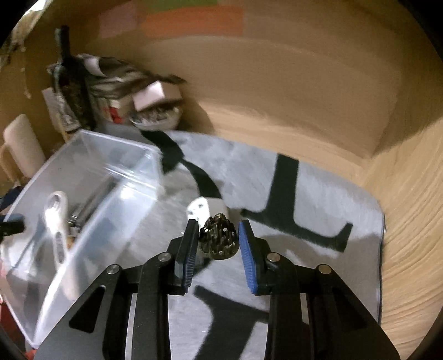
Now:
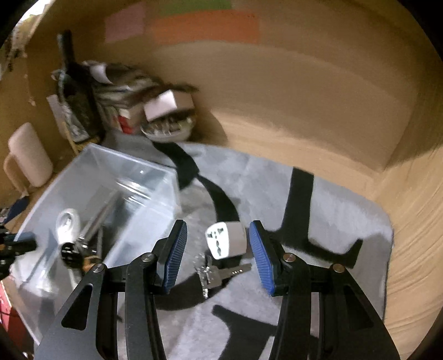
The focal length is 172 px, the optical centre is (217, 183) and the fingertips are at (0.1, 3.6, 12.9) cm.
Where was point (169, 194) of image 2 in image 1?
[153, 176]
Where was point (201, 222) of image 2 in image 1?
[184, 202]
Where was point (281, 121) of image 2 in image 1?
[265, 109]
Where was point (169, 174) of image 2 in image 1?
[154, 157]
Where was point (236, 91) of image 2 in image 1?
[221, 82]
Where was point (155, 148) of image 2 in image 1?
[143, 136]
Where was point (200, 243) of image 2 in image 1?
[181, 222]
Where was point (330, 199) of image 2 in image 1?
[316, 183]
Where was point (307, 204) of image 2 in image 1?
[292, 188]
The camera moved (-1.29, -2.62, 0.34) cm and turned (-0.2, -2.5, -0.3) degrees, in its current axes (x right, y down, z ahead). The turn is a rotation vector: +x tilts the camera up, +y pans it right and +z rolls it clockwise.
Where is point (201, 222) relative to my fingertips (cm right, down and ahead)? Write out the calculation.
Match in image 1: (184, 202)
Lens distortion: small
Corrected for the turn = (184, 202) rotated by (0.2, 2.5, 0.3) degrees = (192, 201)
Parallax in y = 201 − 222 = -21 px
Pixels from centre = 201 − 183 = 18 px
Depth = (focal length × move down − pixels from centre × move ahead) / parallax = (172 × (-2.62) − 18 × 0.34) / (-21) = (-450.64 − 6.12) / (-21) = -456.76 / (-21) = 21.8 cm
Right of the camera = (x − centre x) × depth / focal length = (201 − 217) × 21.8 / 172 = -2.0 cm
Down from the camera = (y − centre y) × depth / focal length = (222 − 183) × 21.8 / 172 = 4.9 cm
Offset = (right, down, depth) − fingertips = (-2.0, 4.9, 21.8) − (0.1, 3.6, 12.9) = (-2.1, 1.3, 8.9) cm
Is that point where the fingertips would close? no
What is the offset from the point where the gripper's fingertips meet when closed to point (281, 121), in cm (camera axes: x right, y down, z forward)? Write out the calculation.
Match in image 1: (265, 109)
Lens distortion: too large to triangulate
Depth ≈ 29.1 cm
Right of the camera ≈ 12.0 cm
Down from the camera ≈ -11.7 cm
Offset = (right, down, depth) − fingertips = (12.0, -11.7, 29.1) − (0.1, 3.6, 12.9) = (11.9, -15.3, 16.2) cm
Is that point where the fingertips would close? no
